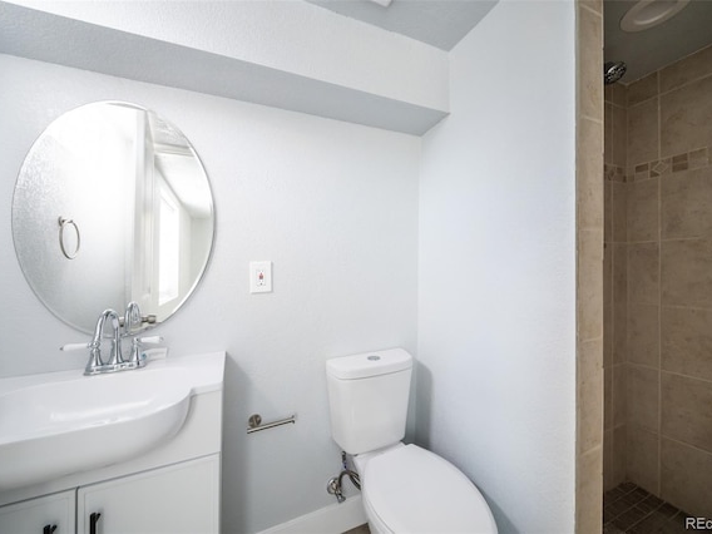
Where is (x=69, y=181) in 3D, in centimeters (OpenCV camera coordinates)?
(-102, -31, 105)

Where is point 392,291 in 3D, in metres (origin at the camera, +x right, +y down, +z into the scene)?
(0.21, 0.13, 1.55)

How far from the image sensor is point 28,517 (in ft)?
2.41

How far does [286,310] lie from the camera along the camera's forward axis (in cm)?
133

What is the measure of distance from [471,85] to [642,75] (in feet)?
3.93

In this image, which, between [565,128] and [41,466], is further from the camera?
[565,128]

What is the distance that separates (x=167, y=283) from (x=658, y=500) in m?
2.67

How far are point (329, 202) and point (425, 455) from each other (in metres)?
1.22

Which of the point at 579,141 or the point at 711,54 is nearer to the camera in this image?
the point at 579,141

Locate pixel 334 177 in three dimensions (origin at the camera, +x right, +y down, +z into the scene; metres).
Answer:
(-0.10, -0.44, 1.41)

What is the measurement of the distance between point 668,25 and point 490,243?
1.26m

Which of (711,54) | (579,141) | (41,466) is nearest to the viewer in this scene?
(41,466)

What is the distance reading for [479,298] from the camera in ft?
3.87

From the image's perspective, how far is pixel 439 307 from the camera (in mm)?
1430

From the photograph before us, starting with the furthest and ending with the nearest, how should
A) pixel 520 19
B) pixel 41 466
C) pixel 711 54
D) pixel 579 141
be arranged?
pixel 711 54
pixel 520 19
pixel 579 141
pixel 41 466

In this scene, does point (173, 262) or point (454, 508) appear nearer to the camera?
point (454, 508)

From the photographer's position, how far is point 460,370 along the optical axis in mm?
1278

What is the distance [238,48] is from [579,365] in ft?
5.00

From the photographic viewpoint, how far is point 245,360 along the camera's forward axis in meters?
1.26

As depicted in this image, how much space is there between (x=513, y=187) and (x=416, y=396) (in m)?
1.20

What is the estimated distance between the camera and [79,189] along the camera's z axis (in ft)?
3.50

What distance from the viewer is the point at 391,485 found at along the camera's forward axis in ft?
3.42

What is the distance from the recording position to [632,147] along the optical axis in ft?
5.24
